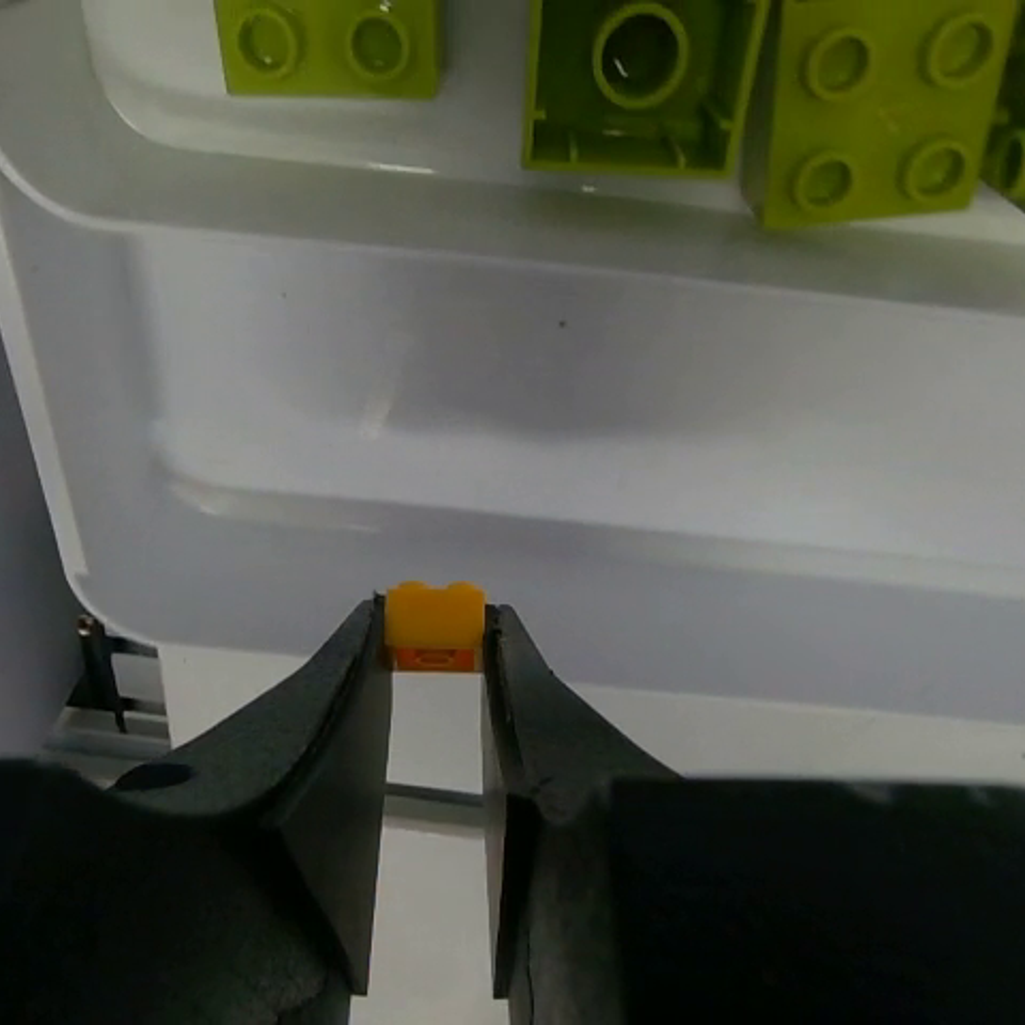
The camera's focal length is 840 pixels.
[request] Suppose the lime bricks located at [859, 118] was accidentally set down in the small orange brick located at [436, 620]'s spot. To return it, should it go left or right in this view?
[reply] Right
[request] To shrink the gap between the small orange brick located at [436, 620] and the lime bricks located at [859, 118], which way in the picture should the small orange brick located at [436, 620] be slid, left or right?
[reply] Right
